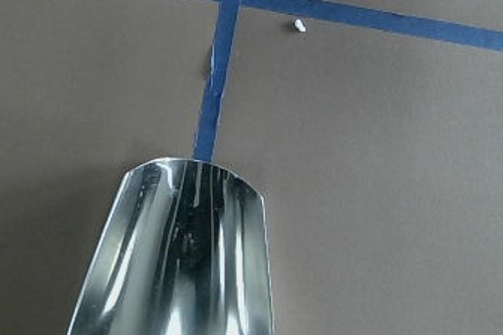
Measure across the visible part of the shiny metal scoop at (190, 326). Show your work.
Real size ≈ 9.7 cm
Opposite edges: (71, 326), (271, 326)
Size in pixels = 271 - 71 = 200 px
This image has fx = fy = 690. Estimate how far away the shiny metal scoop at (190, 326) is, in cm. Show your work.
Distance = focal length × real size / size in pixels = 690 × 9.7 / 200 = 33.5 cm
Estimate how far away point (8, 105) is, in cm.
35.9
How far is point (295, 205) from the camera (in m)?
0.359
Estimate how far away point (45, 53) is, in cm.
36.0
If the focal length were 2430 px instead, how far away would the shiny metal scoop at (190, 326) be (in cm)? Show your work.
Distance = focal length × real size / size in pixels = 2430 × 9.7 / 200 = 117.9 cm
